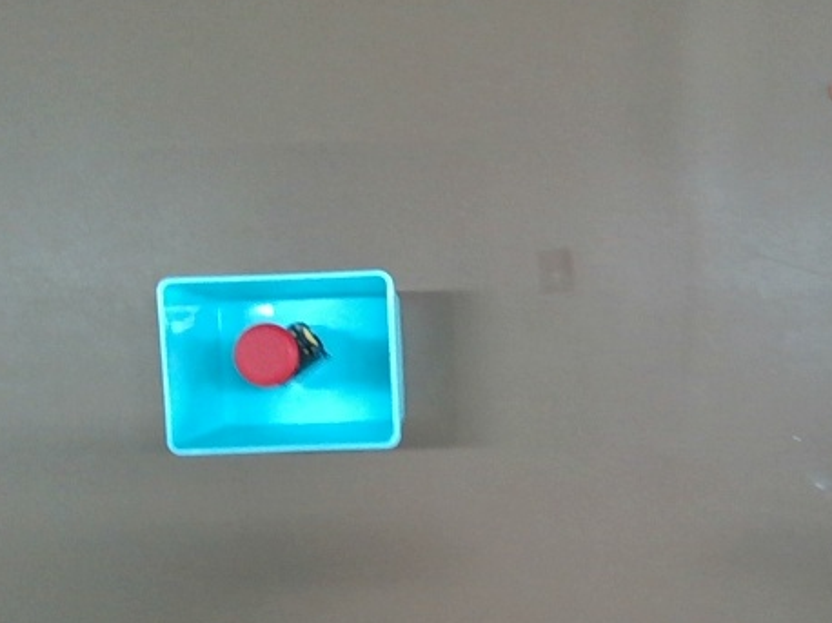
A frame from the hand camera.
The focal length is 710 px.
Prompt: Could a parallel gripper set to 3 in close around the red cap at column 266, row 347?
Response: Yes

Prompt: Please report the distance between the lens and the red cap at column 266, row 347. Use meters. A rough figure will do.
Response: Roughly 0.42 m

